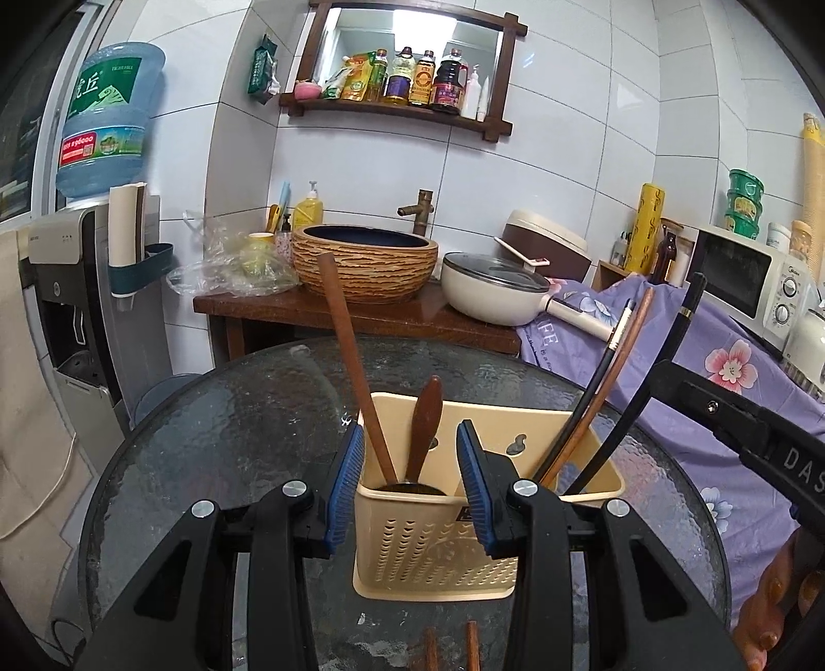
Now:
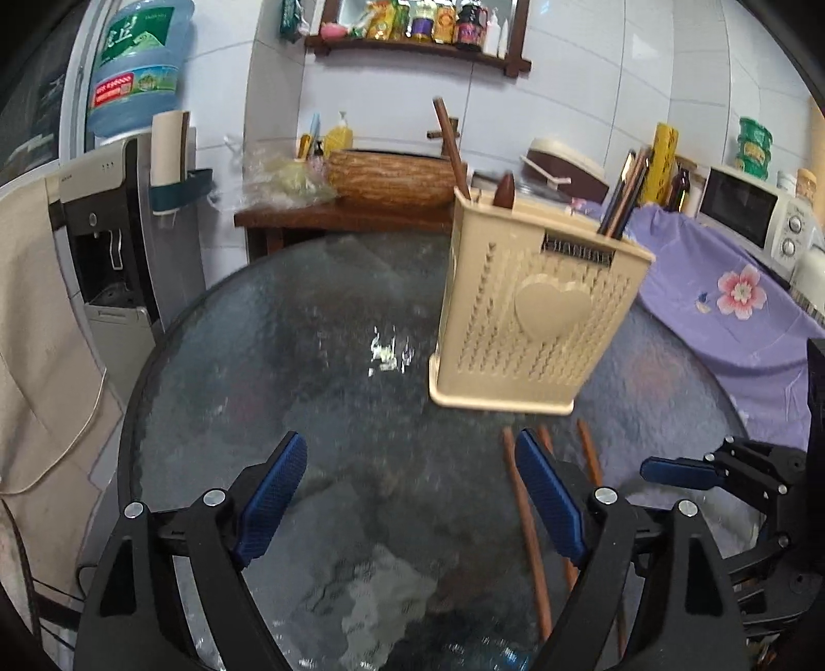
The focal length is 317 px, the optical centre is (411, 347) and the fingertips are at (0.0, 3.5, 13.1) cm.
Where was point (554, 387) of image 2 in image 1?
[487, 586]
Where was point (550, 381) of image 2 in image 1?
[483, 583]
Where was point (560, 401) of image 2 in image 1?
[497, 591]
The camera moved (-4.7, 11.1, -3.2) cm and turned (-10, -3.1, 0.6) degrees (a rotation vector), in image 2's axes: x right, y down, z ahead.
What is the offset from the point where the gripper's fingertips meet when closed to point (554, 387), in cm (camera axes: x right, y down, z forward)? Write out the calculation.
Same point in image 1: (487, 586)
Lens distortion: too large to triangulate
Depth ≈ 24.0 cm
Right of the camera ≈ 11.7 cm
Down from the camera ≈ 3.3 cm
Offset = (right, down, depth) - fingertips = (11.7, 3.3, 24.0) - (0.0, 3.5, 13.1) = (11.7, -0.2, 10.9) cm
Between the fingers? no
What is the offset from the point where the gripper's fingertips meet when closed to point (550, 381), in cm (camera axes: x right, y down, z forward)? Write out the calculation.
Same point in image 1: (483, 583)
Lens distortion: too large to triangulate
Depth ≈ 23.4 cm
Right of the camera ≈ 11.1 cm
Down from the camera ≈ 2.7 cm
Offset = (right, down, depth) - fingertips = (11.1, 2.7, 23.4) - (0.0, 3.5, 13.1) = (11.1, -0.8, 10.3) cm
Between the fingers? no
